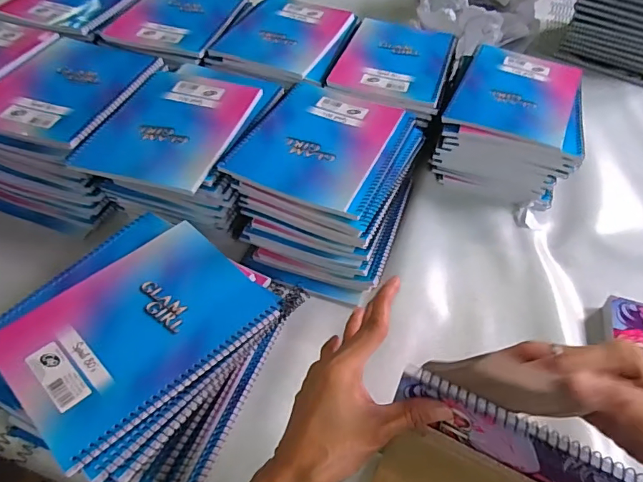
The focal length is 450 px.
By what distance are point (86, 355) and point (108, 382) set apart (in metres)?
0.033

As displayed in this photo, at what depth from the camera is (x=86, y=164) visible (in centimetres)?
48.7

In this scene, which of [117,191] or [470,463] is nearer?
[470,463]

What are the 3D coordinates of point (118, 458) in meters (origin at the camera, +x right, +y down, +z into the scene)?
(-0.148, 0.160, 0.330)

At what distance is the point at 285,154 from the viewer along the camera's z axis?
0.504 metres

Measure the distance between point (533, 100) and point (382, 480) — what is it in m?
0.495

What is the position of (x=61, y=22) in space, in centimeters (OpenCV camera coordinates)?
(-38.5, -32.3, 69.4)

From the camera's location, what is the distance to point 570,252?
0.567m

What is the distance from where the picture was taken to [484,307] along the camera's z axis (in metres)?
0.513

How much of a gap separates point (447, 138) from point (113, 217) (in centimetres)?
44.4

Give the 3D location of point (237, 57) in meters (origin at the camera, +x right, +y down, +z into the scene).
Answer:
(-0.116, -0.257, 0.644)

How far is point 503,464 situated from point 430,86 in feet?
1.539

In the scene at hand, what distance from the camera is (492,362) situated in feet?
0.838

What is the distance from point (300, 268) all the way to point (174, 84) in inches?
11.45

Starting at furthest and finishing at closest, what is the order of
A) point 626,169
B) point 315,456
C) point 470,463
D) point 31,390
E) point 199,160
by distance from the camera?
point 626,169
point 199,160
point 31,390
point 470,463
point 315,456

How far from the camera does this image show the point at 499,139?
0.547 metres

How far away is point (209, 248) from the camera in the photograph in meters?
0.448

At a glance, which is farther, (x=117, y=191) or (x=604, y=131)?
(x=604, y=131)

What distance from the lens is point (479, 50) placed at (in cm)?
67.8

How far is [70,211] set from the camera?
0.583 m

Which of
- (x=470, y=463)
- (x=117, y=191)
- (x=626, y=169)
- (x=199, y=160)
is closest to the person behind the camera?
(x=470, y=463)

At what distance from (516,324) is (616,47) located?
65.3 cm
